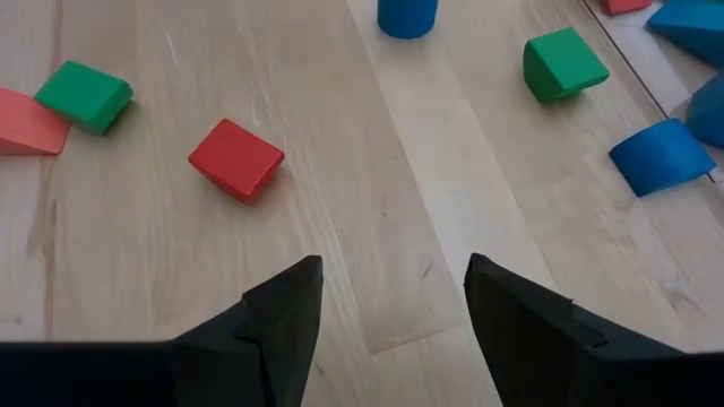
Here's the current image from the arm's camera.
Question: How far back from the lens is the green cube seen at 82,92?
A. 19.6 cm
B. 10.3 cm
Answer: A. 19.6 cm

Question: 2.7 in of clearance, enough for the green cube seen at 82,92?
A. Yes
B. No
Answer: A. Yes

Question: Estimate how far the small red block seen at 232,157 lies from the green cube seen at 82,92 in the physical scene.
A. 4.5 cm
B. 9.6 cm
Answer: B. 9.6 cm

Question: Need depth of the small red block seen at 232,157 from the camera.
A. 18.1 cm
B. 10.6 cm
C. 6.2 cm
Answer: A. 18.1 cm

